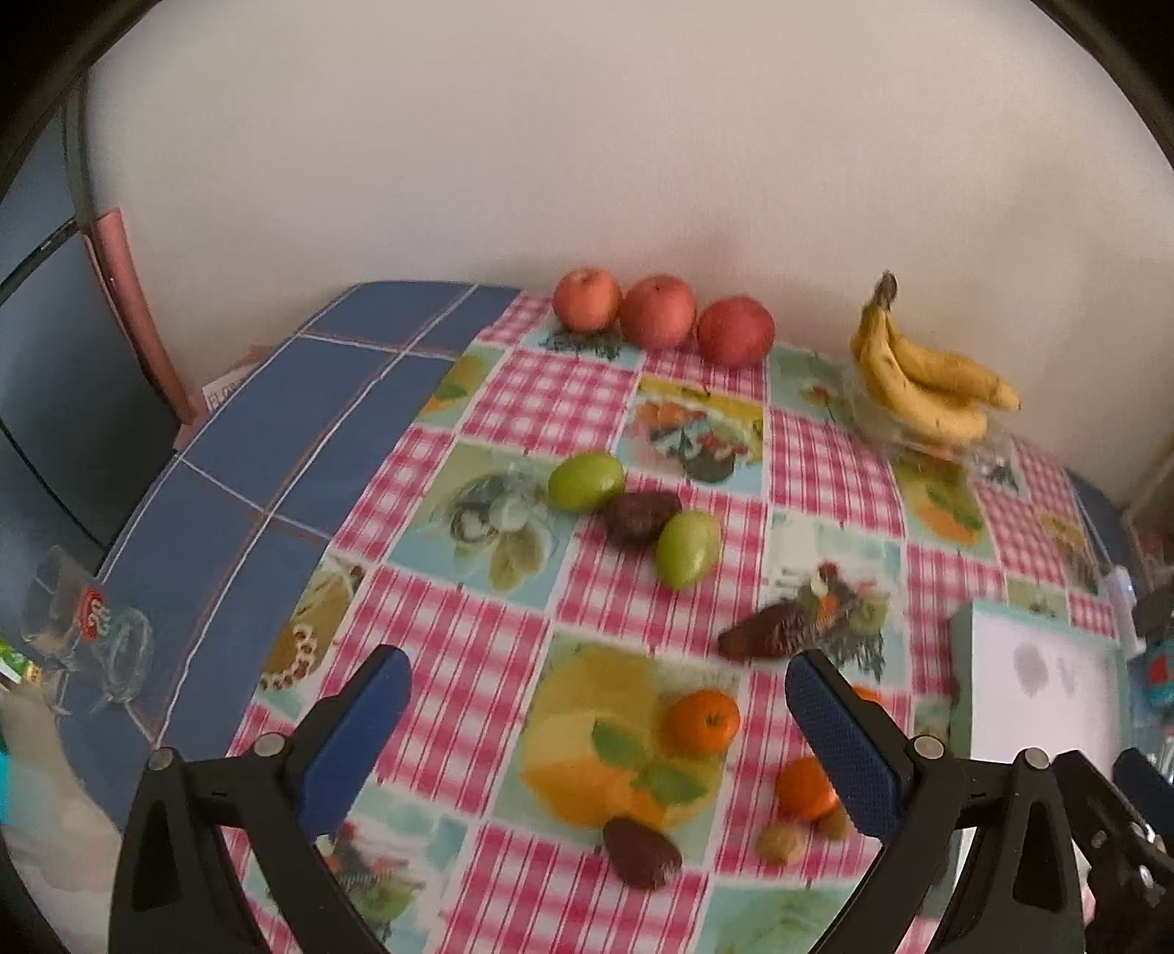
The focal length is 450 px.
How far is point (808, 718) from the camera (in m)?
0.091
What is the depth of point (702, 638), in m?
0.259
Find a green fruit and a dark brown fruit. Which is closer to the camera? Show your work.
Green fruit: pixel (690, 538), depth ≈ 25.9 cm
Dark brown fruit: pixel (642, 856), depth ≈ 16.5 cm
Compare the depths: 16.5 < 25.9
Answer: dark brown fruit
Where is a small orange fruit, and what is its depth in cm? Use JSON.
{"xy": [703, 720], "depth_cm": 20.5}
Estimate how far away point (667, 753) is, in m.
0.219
